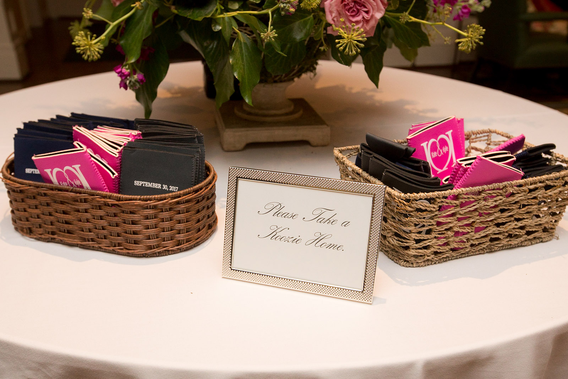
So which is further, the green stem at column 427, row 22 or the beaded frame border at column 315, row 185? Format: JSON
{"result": "green stem"}
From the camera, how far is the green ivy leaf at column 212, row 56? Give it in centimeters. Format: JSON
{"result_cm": 110.4}
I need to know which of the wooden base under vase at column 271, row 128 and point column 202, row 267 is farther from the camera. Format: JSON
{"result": "wooden base under vase at column 271, row 128"}
